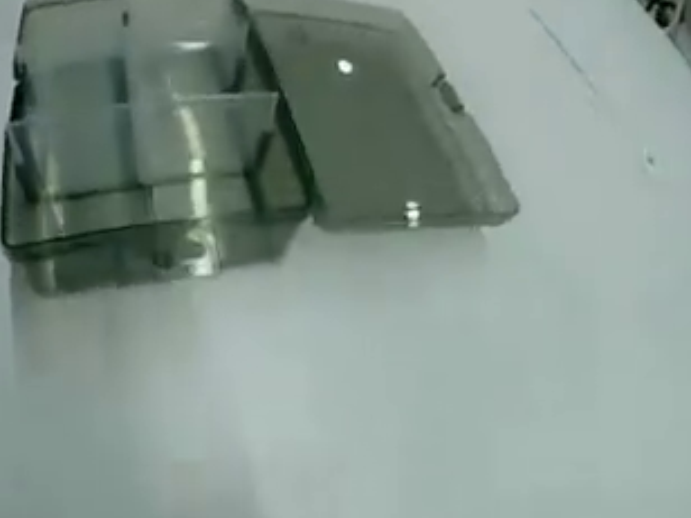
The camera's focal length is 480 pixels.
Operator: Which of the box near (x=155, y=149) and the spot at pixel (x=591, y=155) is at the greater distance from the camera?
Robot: The spot at pixel (x=591, y=155).
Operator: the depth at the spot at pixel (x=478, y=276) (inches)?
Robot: About 9.8 inches.
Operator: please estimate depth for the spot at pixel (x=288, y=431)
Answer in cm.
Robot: About 17.9 centimeters.
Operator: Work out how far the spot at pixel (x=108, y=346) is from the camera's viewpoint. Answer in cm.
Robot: About 16.9 centimeters.
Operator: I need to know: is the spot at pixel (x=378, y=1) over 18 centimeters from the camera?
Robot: Yes.
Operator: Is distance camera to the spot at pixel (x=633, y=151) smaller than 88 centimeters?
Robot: Yes.
